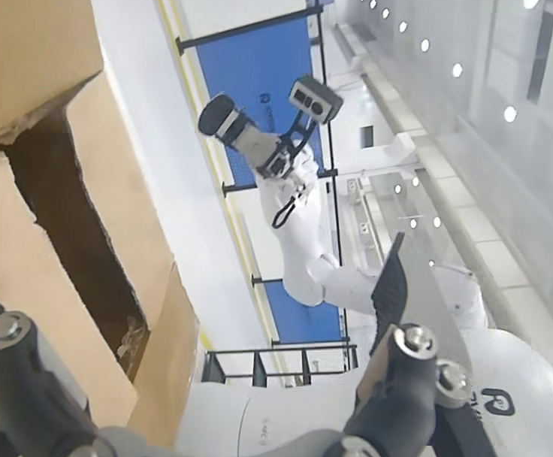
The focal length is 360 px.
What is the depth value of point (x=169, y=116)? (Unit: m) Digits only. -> 2.62
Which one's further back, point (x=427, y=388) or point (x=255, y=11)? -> point (x=255, y=11)
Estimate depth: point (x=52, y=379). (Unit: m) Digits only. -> 0.07
